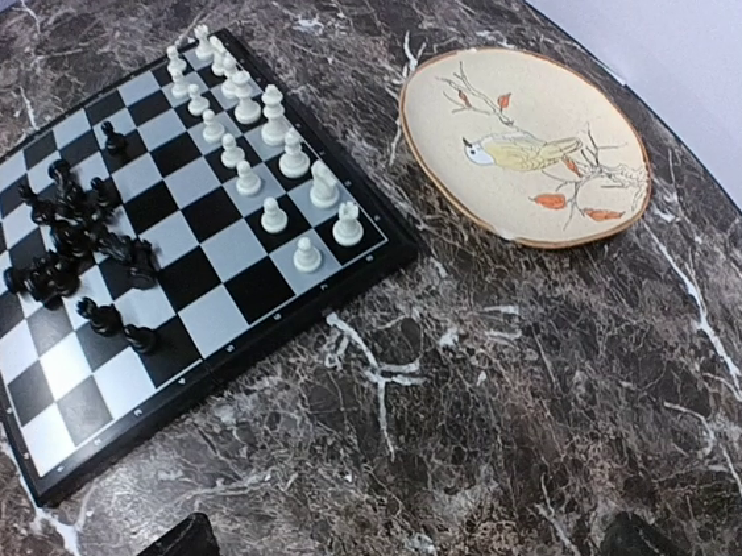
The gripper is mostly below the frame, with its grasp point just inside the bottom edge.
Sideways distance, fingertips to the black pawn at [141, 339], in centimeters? My estimate is 14.7 centimeters to the left.
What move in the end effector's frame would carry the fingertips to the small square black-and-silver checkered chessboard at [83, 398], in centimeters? The hand-frame displacement from the fingertips to the small square black-and-silver checkered chessboard at [83, 398] is 18.8 centimeters to the left, 4.5 centimeters down and 10.7 centimeters forward.
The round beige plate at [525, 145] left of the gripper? Nope.
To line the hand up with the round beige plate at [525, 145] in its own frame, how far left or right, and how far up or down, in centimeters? The in-plane displacement from the gripper axis to the round beige plate at [525, 145] amounts to 8.6 centimeters to the right and 6.7 centimeters up.
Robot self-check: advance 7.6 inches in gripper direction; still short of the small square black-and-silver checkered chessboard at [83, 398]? Nope.
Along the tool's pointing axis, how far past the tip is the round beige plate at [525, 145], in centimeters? The round beige plate at [525, 145] is 28.1 centimeters ahead.
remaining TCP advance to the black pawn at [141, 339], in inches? The black pawn at [141, 339]: 5.1 inches.
